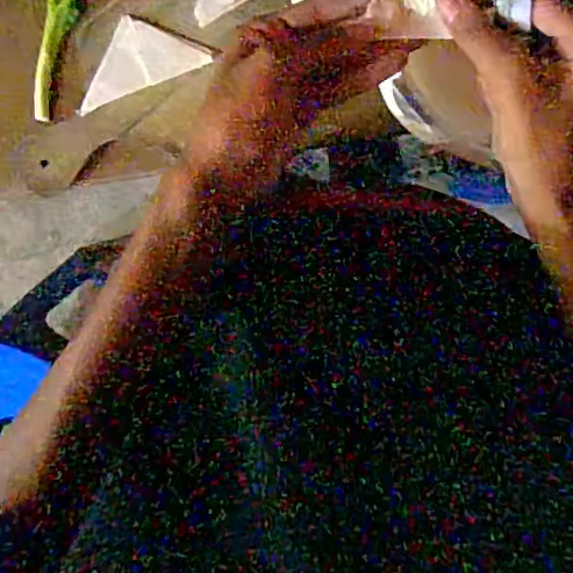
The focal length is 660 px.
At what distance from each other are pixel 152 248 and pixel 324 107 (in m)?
0.115

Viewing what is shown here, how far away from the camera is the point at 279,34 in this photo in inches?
12.90

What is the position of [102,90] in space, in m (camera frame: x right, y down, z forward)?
(-0.176, -0.185, 0.598)

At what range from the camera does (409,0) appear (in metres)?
0.328

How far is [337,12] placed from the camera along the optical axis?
330 millimetres

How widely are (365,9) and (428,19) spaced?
1.33 inches

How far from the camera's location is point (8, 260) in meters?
1.404

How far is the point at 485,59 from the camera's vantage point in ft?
1.056

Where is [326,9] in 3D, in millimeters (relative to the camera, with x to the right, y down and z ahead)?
(21, -147, 329)

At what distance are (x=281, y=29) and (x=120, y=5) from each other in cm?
32.7

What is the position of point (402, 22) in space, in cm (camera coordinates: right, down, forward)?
(6.3, -14.0, 33.2)

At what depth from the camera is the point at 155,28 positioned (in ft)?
1.903

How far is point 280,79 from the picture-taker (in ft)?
1.082

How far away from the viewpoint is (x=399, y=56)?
1.106 feet

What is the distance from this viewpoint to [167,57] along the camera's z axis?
1.931ft
